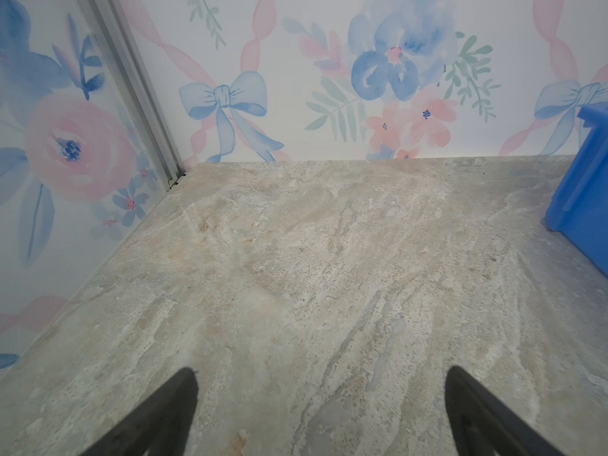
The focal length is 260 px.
estimated depth of the spot at [425, 259] (inches): 9.7
spatial distance the spot at [425, 259] to the spot at [137, 114] (inches): 17.1
camera depth of the spot at [525, 254] (inches): 9.3
depth of the spot at [23, 126] (inches): 10.7
more distant of the spot at [134, 434] / the spot at [22, 243]: spot at [22, 243]
the spot at [487, 418] depth from viewpoint (inches): 2.6
3D dist the spot at [134, 434] to the spot at [22, 243] (inches): 12.0
